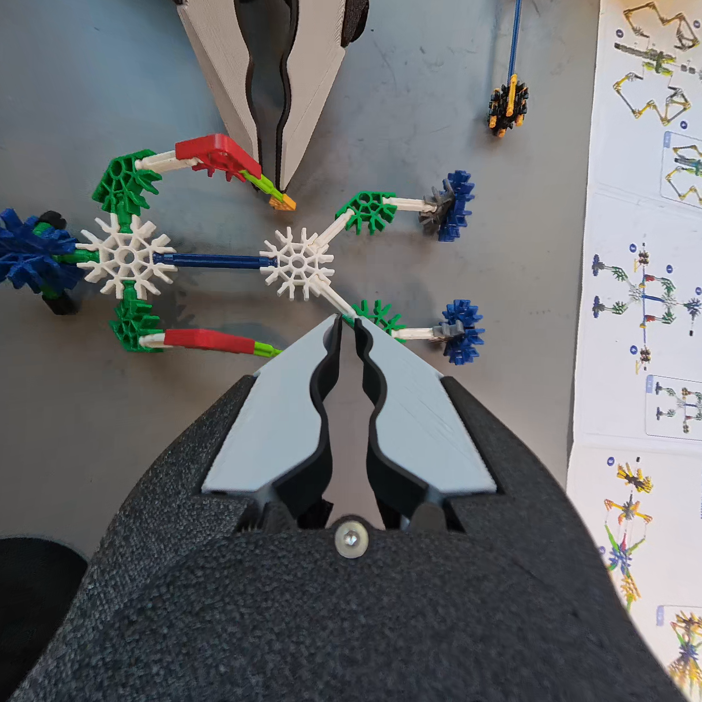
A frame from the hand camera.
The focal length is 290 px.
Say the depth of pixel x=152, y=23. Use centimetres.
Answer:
roughly 16.4 cm
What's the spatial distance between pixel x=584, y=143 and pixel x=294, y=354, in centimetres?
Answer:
roughly 27.5 cm
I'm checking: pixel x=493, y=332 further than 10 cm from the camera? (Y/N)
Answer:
Y
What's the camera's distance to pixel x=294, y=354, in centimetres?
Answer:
roughly 10.7 cm
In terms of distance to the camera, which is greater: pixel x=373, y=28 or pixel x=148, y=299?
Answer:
pixel x=373, y=28
